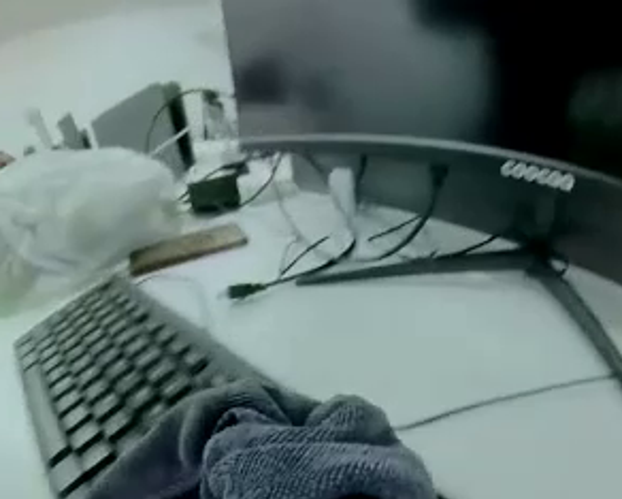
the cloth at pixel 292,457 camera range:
78 millimeters
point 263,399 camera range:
101 millimeters
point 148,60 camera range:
3771 millimeters
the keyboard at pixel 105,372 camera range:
176 millimeters
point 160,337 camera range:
200 millimeters
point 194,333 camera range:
205 millimeters
